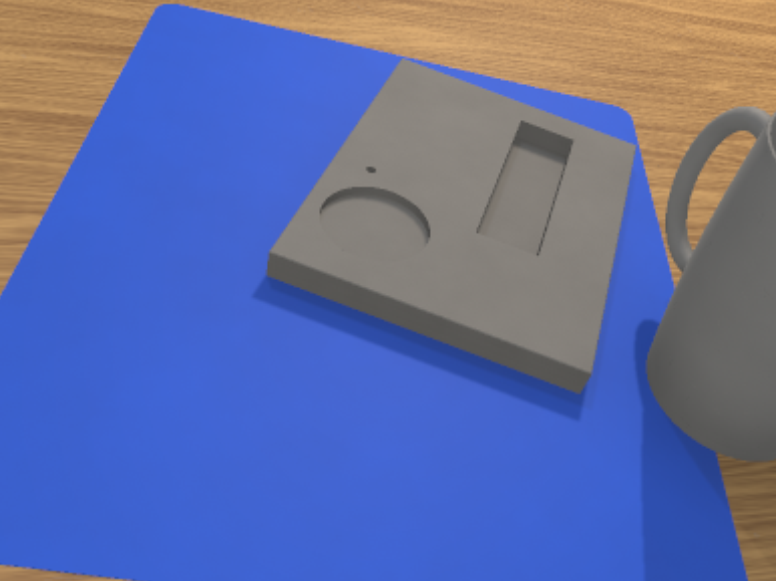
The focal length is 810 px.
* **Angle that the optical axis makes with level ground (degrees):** 44
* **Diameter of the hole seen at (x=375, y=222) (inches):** 2
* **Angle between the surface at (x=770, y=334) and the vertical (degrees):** 3
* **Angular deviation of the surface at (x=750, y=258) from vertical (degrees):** 2
